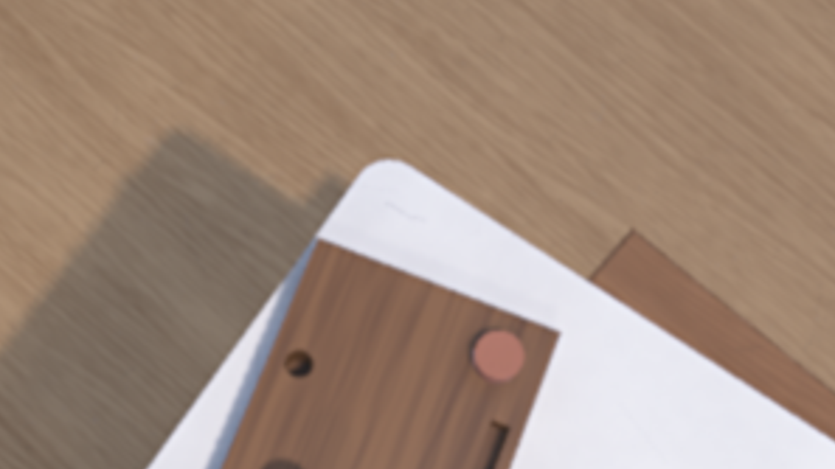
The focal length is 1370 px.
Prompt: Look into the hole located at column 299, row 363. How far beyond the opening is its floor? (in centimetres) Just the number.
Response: 1.8

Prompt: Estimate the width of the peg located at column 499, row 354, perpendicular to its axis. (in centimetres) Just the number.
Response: 1.7

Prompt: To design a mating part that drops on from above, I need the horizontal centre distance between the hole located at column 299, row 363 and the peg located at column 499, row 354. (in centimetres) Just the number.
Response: 6.8

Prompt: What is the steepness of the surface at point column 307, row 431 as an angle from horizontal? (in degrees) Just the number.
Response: 0

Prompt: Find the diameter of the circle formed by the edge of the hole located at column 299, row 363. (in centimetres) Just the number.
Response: 1.0

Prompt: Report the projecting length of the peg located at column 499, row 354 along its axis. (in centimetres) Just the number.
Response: 0.8

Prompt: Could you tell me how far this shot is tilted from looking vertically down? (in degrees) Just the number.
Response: 18

